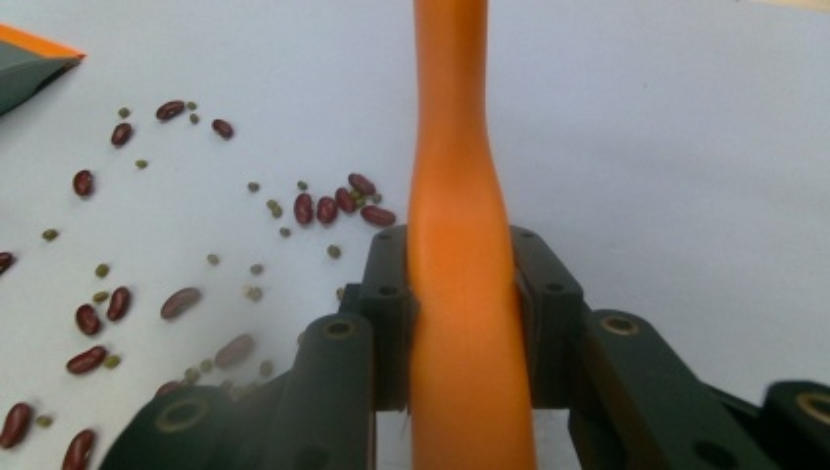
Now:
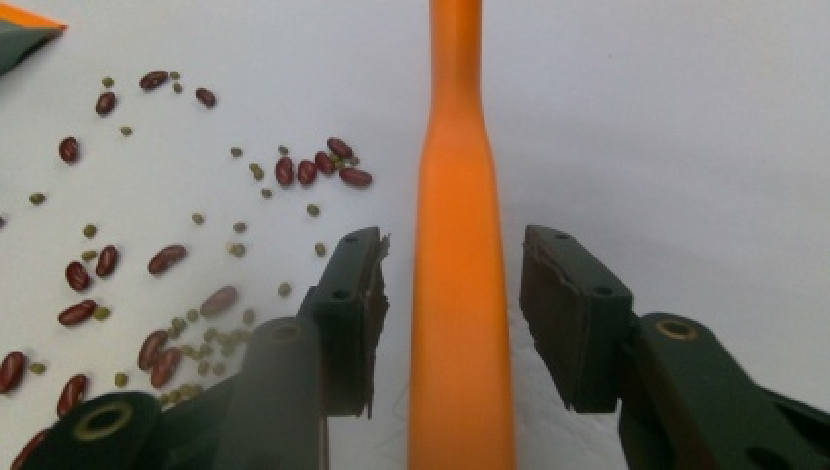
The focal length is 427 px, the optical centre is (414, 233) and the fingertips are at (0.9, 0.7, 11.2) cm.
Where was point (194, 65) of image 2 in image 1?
[211, 95]
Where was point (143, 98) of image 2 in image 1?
[159, 130]
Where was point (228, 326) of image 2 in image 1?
[244, 378]
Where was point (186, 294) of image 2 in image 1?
[201, 342]
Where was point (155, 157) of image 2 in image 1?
[170, 192]
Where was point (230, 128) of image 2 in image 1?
[247, 161]
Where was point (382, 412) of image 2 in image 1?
out of view
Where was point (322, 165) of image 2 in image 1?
[342, 202]
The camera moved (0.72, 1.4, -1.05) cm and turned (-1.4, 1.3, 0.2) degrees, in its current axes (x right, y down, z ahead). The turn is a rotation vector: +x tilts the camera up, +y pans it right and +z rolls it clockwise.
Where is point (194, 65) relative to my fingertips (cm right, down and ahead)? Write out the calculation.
In image 1: (211, 95)
Lens distortion: small
Corrected for the turn = (211, 95) rotated by (1.4, -1.3, -0.2) degrees = (197, 82)
Parallax in y = 82 - 65 = 17 px
Pixels from centre = 82 - 233 = -151 px
Depth = (focal length × move down - pixels from centre × move ahead) / parallax = (427 × 1.4 - (-151) × (-1.05)) / 17 = (597.8 - 158.55) / 17 = 439.25 / 17 = 25.8 cm
Right of the camera ≈ -13.4 cm
Down from the camera ≈ -10.3 cm
Offset = (right, down, depth) - fingertips = (-13.4, -10.3, 25.8) - (0.9, 0.7, 11.2) = (-14.3, -11.0, 14.6) cm
If I closed now, would that point be between the fingertips? no
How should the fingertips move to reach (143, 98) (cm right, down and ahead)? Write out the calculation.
In image 1: (159, 130)
Lens distortion: small
Corrected for the turn = (159, 130) rotated by (1.4, -1.3, -0.2) degrees = (144, 118)
Parallax in y = 118 - 98 = 20 px
Pixels from centre = 118 - 233 = -115 px
Depth = (focal length × move down - pixels from centre × move ahead) / parallax = (427 × 1.4 - (-115) × (-1.05)) / 20 = (597.8 - 120.75) / 20 = 477.05 / 20 = 23.9 cm
Right of the camera = (x - centre x) × depth / focal length = (143 - 414) × 23.9 / 427 = -15.2 cm
Down from the camera = (y - centre y) × depth / focal length = (98 - 233) × 23.9 / 427 = -7.6 cm
Offset = (right, down, depth) - fingertips = (-15.2, -7.6, 23.9) - (0.9, 0.7, 11.2) = (-16.1, -8.3, 12.7) cm
If I closed now, would that point be between the fingertips? no
